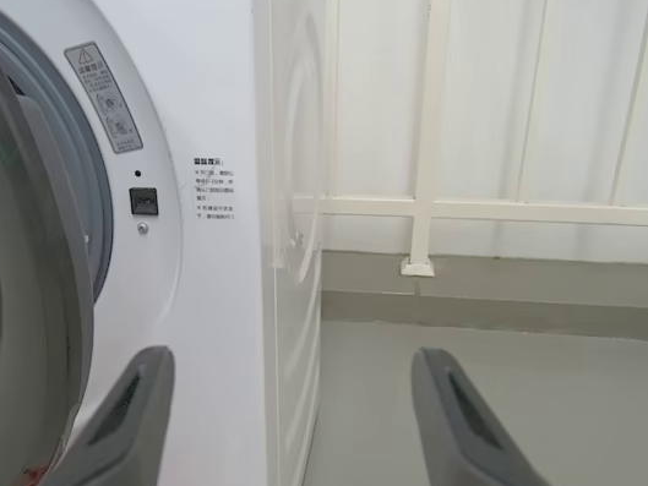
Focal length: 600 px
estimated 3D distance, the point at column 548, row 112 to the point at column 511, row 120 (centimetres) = 7.9
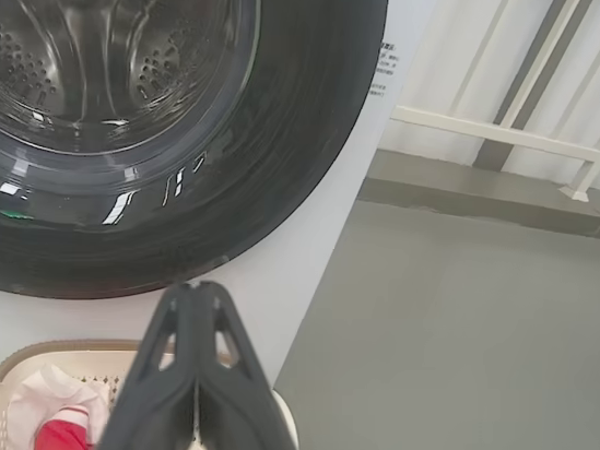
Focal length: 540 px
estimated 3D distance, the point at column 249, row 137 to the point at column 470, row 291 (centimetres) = 97.0
